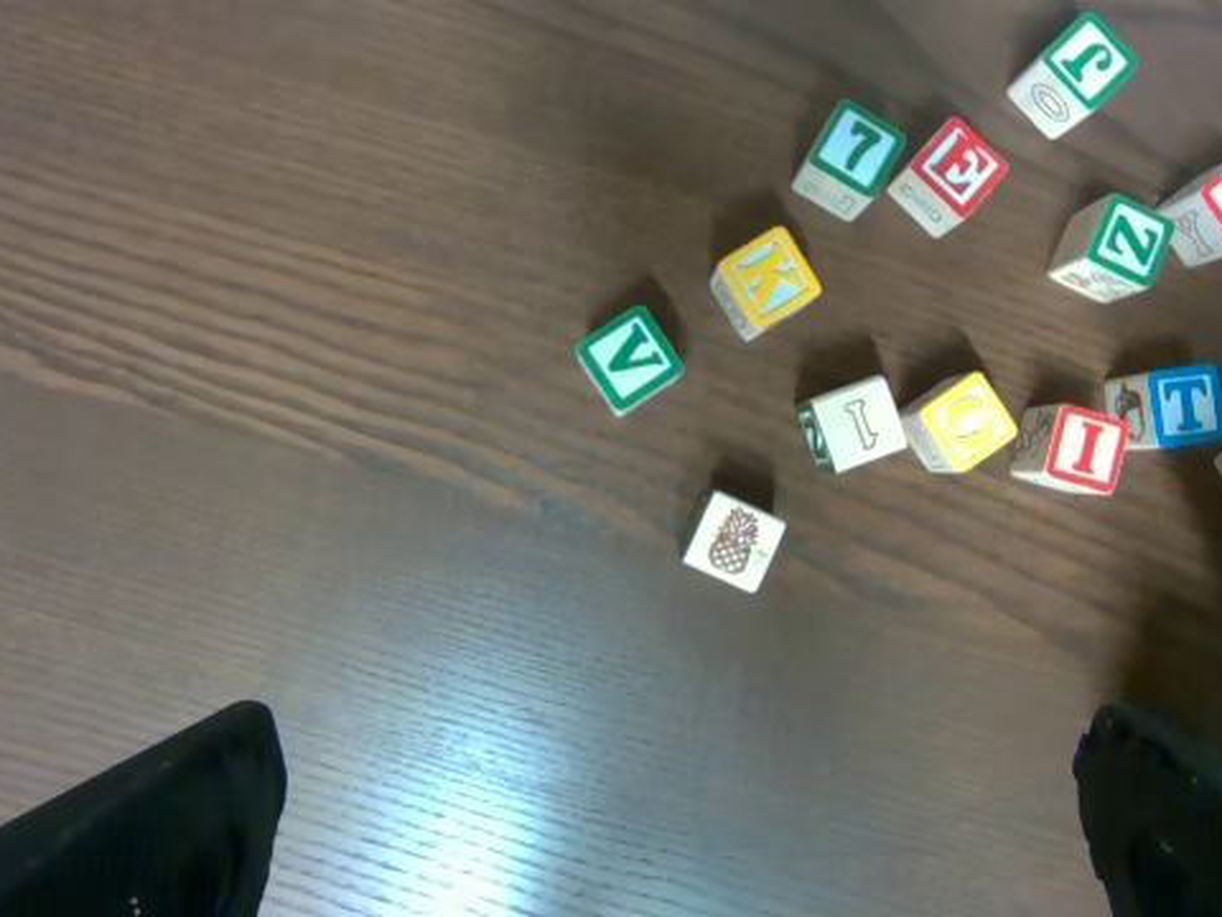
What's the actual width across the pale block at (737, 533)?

1.3 inches

